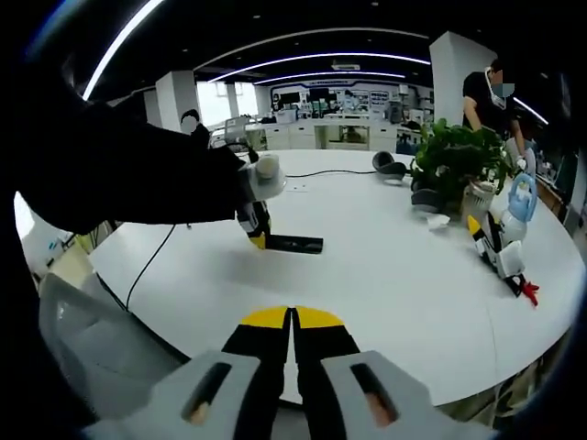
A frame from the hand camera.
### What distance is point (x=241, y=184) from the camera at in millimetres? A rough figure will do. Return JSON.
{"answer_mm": 319}

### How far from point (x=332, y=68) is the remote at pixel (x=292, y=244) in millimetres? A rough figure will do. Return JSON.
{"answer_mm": 5748}

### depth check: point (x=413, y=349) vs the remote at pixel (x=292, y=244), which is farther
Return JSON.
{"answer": "remote at pixel (x=292, y=244)"}

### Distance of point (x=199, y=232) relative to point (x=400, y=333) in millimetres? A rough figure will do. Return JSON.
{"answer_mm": 524}

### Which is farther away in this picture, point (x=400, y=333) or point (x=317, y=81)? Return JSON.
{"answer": "point (x=317, y=81)"}

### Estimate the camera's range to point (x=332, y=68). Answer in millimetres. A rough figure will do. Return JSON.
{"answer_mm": 4071}

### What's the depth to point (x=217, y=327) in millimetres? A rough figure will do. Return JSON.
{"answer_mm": 262}

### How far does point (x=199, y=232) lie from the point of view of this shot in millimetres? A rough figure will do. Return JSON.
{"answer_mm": 500}

